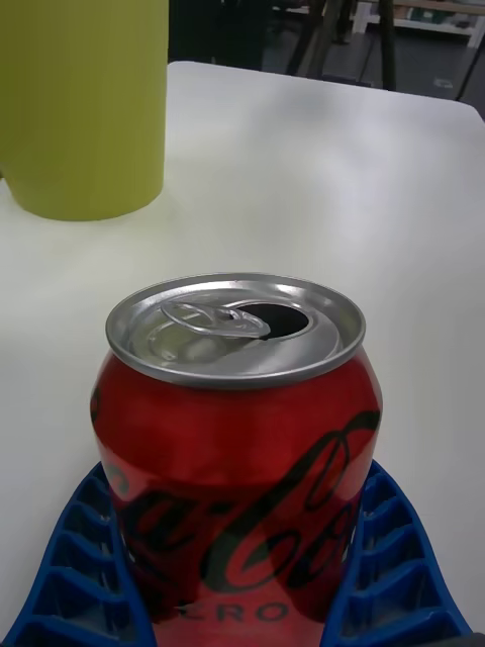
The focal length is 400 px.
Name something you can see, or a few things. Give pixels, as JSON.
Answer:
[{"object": "can", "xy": [237, 455]}]

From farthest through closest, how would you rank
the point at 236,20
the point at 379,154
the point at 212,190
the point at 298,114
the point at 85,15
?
the point at 236,20 → the point at 298,114 → the point at 379,154 → the point at 212,190 → the point at 85,15

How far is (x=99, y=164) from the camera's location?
1.187ft

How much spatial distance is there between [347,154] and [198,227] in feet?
0.93

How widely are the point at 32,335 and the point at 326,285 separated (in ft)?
0.78

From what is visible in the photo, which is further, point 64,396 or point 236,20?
point 236,20

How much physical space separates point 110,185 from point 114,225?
0.04 m

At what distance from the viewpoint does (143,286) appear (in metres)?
0.33

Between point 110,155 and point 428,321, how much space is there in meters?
0.32

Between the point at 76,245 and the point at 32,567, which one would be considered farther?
the point at 76,245

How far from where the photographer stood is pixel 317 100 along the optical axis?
0.70 m

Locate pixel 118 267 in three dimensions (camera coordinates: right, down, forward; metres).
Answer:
(-0.107, -0.051, 0.346)

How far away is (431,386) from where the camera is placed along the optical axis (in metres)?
0.28

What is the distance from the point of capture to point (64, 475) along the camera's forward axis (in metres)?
0.22

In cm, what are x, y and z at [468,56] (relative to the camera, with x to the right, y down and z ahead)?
(215.1, -255.1, 372.3)

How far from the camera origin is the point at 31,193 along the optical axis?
1.236 feet

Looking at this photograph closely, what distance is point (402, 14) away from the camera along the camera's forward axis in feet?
12.49

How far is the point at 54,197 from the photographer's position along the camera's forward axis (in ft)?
1.23
